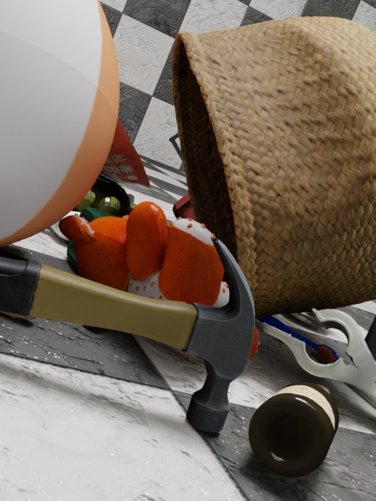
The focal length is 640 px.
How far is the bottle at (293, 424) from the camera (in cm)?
44.6
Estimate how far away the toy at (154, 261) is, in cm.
54.0
